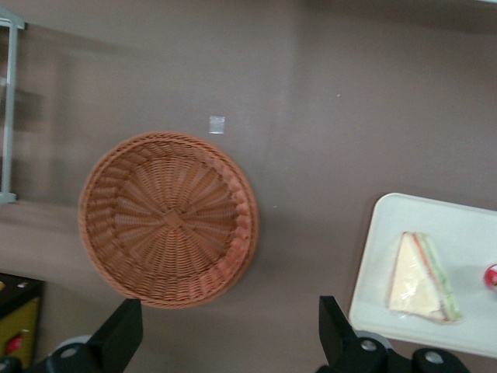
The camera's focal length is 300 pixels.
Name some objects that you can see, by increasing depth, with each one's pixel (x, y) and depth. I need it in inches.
yellow black box: [20, 298]; 20.1 in
clear tape piece: [217, 123]; 20.8 in
brown wicker basket: [168, 220]; 21.1 in
white tray: [464, 238]; 21.1 in
wrapped sandwich: [421, 287]; 21.5 in

